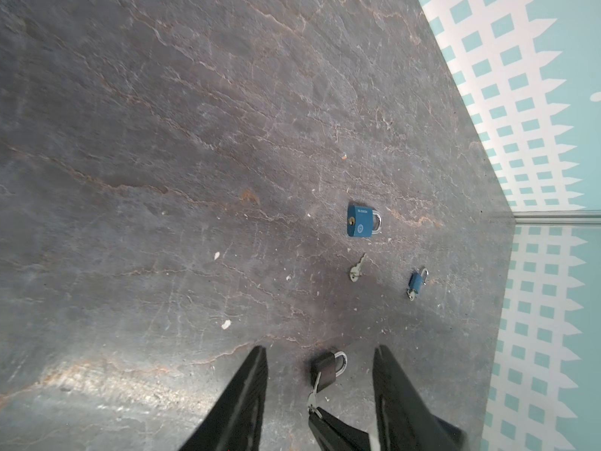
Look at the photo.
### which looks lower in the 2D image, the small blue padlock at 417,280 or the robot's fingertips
the robot's fingertips

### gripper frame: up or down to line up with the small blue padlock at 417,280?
down

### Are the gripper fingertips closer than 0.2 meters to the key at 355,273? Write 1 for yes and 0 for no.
0

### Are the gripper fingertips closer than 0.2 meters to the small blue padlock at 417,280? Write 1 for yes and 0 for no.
0

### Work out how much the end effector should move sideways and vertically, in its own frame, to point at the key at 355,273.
0.052 meters to the right; 0.123 meters down

